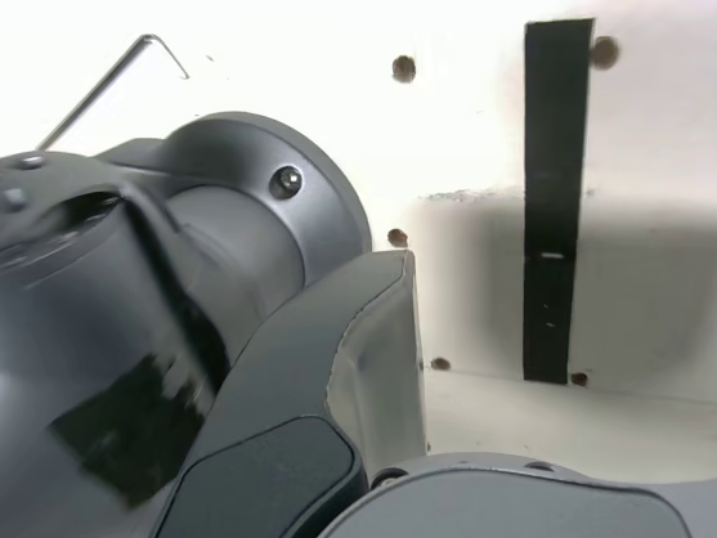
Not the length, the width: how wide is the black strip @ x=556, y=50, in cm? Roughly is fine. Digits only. 2
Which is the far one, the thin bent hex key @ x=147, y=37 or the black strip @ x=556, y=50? thin bent hex key
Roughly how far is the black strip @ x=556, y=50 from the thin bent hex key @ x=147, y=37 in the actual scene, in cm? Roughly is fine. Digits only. 15
